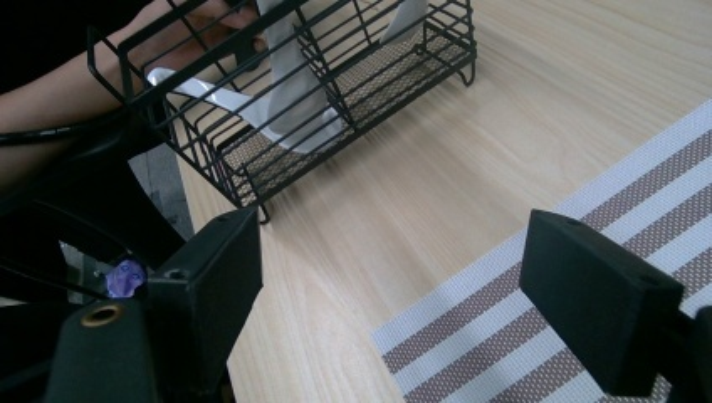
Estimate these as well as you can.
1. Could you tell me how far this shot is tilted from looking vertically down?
roughly 39°
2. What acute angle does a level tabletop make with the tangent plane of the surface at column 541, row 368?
roughly 1°
